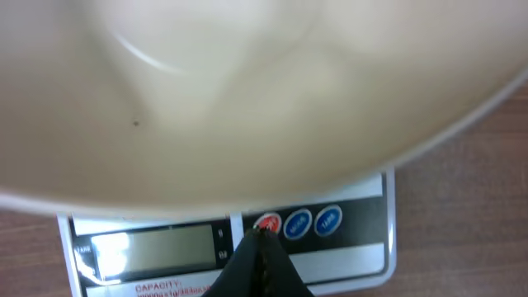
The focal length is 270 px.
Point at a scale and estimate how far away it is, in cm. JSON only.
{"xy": [364, 256], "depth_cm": 12.9}
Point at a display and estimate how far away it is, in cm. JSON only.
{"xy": [153, 246], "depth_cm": 11.8}
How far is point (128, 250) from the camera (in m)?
0.12
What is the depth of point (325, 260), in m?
0.13
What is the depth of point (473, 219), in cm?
15.3
